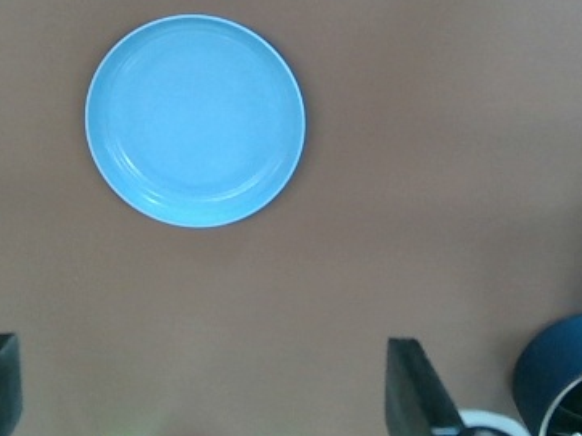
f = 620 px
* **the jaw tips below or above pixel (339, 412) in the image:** Above.
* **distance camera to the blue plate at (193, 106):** 22.7 inches.
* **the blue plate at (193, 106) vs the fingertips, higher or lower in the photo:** Higher.
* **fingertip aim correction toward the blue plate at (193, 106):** Left 1.5 inches, up 1.2 inches.
